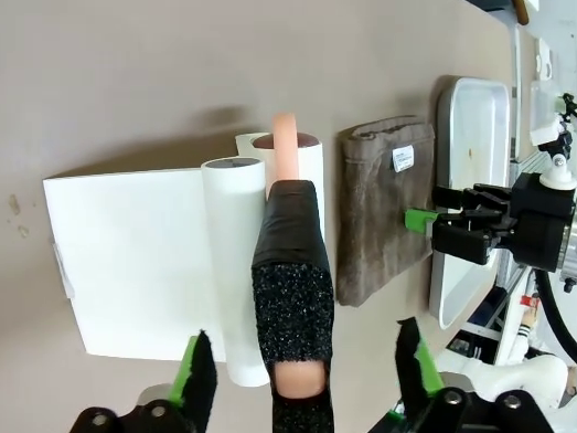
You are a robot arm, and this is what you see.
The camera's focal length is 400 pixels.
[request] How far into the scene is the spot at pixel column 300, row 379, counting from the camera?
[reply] ~0.114 meters
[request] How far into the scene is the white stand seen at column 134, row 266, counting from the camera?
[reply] ~0.182 meters
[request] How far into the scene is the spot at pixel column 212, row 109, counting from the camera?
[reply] ~0.241 meters
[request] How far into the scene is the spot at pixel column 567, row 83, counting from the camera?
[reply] ~2.552 meters
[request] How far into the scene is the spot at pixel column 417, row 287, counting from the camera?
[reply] ~0.515 meters
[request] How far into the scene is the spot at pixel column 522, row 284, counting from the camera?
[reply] ~1.851 meters
